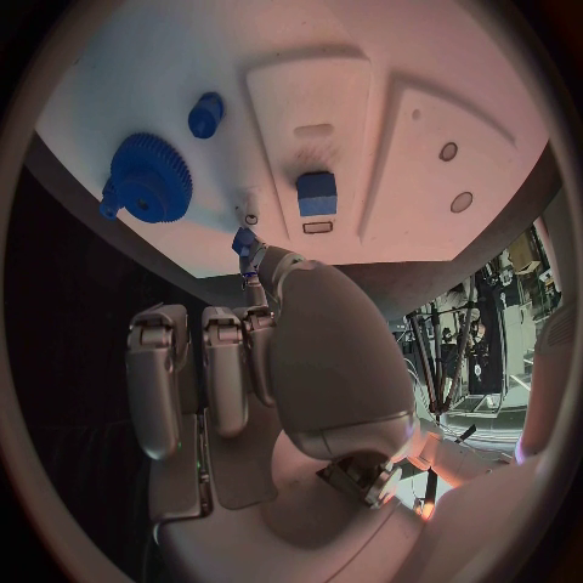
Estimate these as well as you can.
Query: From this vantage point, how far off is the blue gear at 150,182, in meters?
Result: 0.067 meters.
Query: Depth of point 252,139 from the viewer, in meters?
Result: 0.073 meters.
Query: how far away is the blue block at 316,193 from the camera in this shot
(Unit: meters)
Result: 0.083 meters.
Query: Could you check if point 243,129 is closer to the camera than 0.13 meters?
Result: Yep.
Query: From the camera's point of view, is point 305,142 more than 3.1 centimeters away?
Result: Yep.
